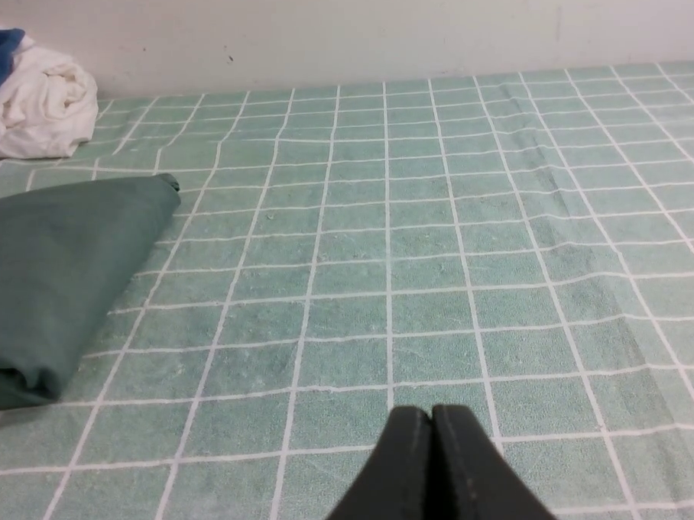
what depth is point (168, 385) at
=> 36.1 centimeters
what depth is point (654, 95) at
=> 64.0 centimeters
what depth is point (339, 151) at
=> 59.4 centimeters
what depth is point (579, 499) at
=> 27.3 centimeters
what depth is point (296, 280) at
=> 43.0 centimeters
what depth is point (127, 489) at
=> 30.7 centimeters
